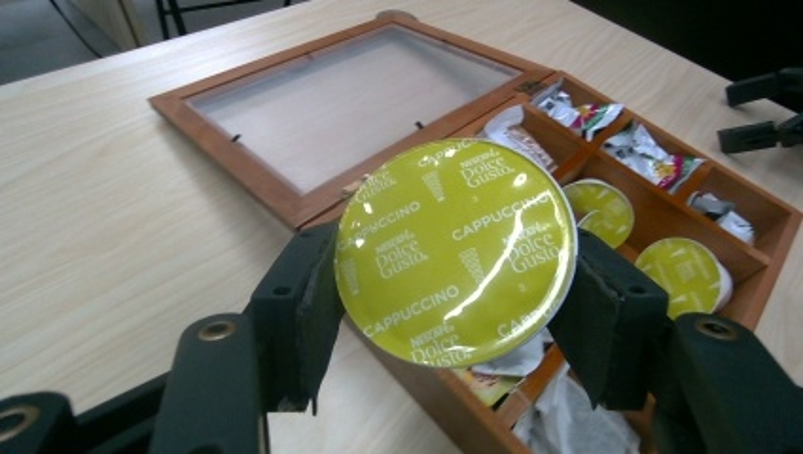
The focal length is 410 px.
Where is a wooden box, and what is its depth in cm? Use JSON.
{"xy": [305, 201], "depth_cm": 22.6}
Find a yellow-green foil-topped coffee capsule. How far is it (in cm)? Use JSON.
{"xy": [455, 258], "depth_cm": 8.5}
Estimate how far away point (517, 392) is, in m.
0.172
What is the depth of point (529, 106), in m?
0.300
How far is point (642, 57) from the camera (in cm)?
48.6
